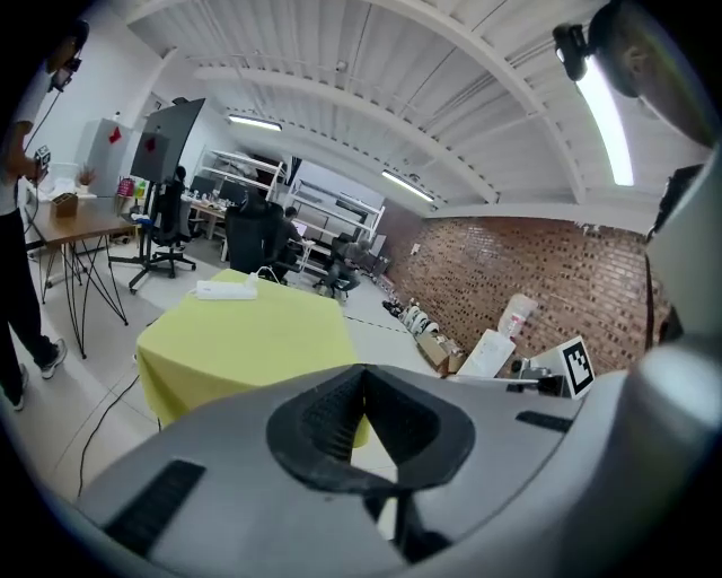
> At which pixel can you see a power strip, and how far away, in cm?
<227, 291>, 51 centimeters
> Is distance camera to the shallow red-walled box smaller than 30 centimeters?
not found
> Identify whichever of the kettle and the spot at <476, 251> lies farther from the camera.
kettle not found
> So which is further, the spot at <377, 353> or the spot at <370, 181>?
the spot at <370, 181>
